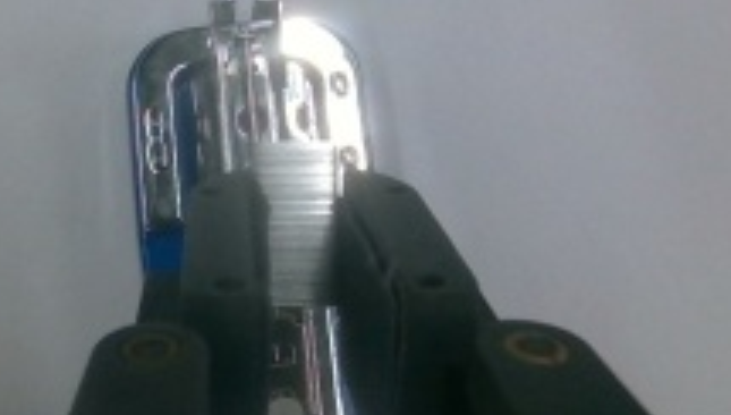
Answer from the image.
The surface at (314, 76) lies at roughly 17 cm from the camera.
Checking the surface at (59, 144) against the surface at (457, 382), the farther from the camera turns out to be the surface at (59, 144).
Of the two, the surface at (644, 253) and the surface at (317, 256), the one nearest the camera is the surface at (317, 256).
